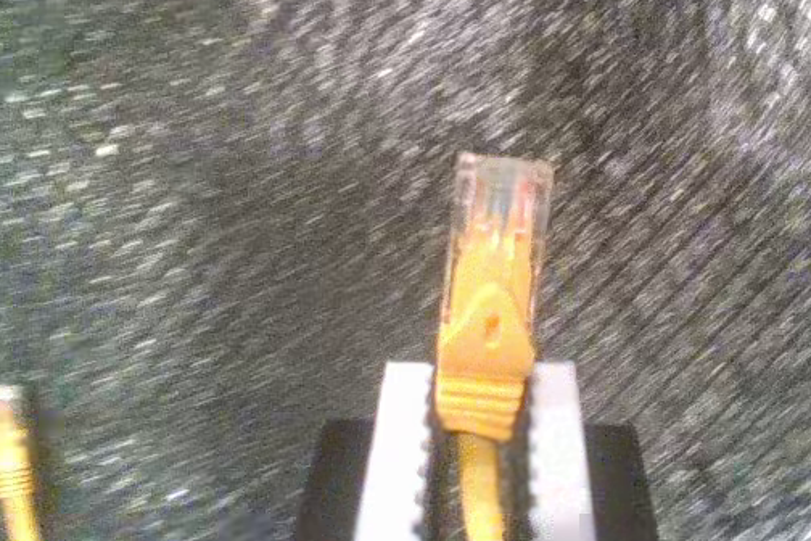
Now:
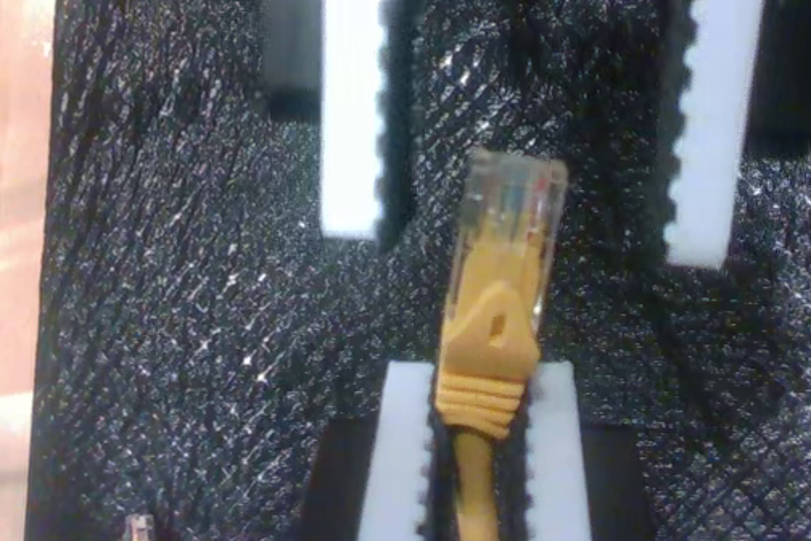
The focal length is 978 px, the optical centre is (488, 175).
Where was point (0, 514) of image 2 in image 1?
out of view
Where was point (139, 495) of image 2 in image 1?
out of view
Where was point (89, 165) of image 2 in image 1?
out of view
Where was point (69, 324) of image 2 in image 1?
out of view
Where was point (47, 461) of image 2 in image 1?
out of view
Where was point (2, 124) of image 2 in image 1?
out of view
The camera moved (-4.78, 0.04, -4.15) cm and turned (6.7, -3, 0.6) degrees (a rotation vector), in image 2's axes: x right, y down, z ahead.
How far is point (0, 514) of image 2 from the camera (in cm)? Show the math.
Match in image 1: out of view, so can't triangulate
Depth ≈ 47.2 cm
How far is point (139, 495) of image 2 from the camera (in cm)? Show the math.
Match in image 1: out of view, so can't triangulate
Depth ≈ 38.9 cm
